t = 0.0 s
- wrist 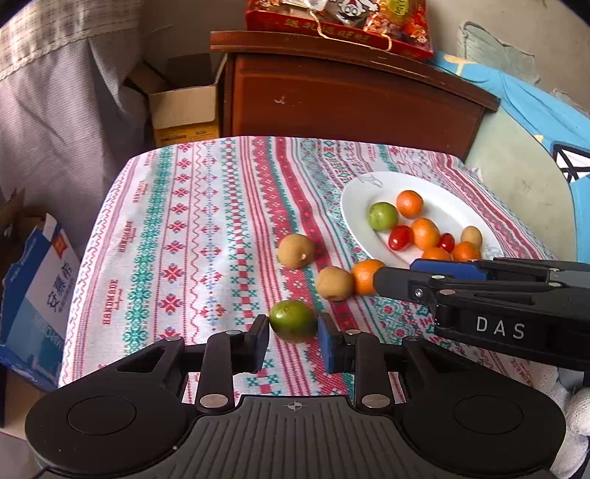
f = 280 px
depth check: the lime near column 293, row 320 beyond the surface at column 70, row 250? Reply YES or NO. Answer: NO.
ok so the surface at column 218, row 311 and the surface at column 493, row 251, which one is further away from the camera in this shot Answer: I'd go with the surface at column 493, row 251.
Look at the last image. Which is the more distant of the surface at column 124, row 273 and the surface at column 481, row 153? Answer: The more distant is the surface at column 481, row 153.
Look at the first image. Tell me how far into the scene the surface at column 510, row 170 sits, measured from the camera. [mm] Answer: Approximately 375 mm.
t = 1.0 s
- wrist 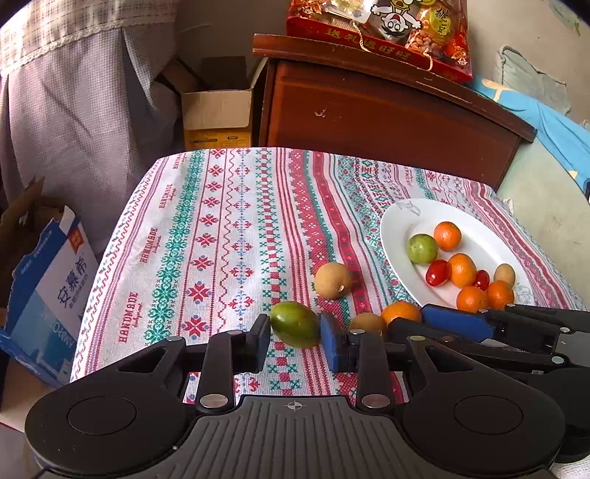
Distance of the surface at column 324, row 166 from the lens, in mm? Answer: Looks like 348 mm.
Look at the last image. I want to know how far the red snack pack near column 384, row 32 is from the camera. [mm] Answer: 408 mm from the camera.
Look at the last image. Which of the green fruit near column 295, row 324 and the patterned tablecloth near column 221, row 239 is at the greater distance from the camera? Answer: The patterned tablecloth is the more distant one.
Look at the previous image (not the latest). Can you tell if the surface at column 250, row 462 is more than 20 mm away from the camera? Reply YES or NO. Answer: YES.
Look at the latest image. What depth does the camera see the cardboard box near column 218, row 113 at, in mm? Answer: About 440 mm from the camera.
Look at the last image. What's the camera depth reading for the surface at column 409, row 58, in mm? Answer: About 451 mm.
